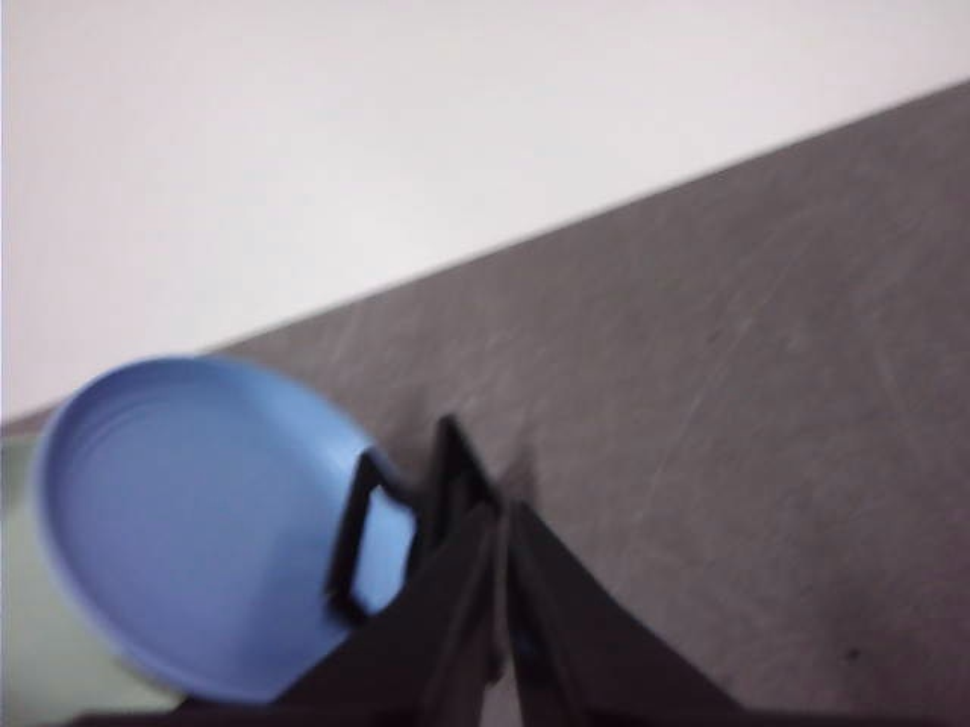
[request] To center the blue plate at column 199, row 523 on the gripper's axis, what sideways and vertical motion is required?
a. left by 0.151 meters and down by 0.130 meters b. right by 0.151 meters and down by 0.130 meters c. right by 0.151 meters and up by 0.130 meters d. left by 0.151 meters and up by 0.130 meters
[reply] a
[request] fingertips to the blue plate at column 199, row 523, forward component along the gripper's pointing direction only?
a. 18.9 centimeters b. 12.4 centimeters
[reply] a
